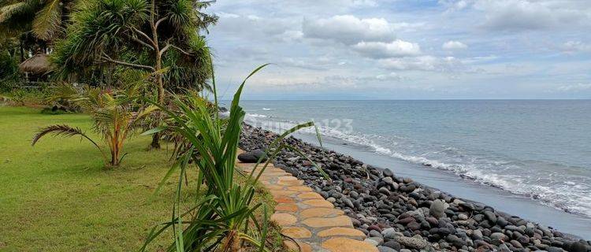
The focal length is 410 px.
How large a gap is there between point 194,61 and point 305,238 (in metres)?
6.05

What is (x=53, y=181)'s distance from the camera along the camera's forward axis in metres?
4.84

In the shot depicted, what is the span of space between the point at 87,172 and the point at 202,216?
4.05 meters

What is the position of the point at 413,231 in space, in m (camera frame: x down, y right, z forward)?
(1.01, 1.12, 3.90)

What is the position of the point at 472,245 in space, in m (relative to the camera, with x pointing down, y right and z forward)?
(1.11, 1.65, 3.80)

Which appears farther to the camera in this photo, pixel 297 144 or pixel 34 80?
pixel 34 80

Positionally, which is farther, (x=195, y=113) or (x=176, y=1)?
(x=176, y=1)

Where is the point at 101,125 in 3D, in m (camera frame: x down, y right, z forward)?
(-0.01, -2.56, 5.39)

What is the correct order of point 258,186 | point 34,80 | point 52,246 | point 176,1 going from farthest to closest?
point 34,80 > point 176,1 > point 258,186 > point 52,246

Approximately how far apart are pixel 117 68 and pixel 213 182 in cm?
1119

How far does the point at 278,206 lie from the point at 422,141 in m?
12.8

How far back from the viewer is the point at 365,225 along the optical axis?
3557 mm

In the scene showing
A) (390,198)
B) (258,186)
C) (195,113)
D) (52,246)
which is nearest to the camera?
(195,113)

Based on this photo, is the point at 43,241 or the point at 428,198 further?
the point at 428,198

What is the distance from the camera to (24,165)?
578 centimetres

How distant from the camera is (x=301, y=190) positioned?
4164 mm

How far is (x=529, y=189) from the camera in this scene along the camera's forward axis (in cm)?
712

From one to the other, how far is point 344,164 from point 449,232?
379cm

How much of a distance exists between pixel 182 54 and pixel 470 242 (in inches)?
251

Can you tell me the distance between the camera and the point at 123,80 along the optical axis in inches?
425

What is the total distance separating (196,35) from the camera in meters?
8.05

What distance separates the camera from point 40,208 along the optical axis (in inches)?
148

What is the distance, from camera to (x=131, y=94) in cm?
484
